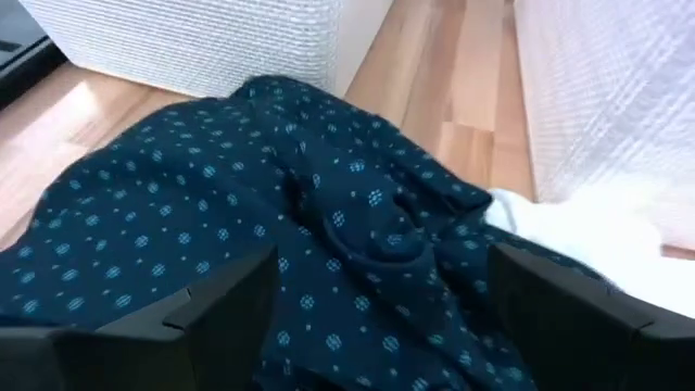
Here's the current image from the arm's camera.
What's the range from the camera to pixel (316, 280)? 135 millimeters
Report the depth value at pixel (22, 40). 320 millimeters
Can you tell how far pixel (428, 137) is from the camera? 294 millimeters
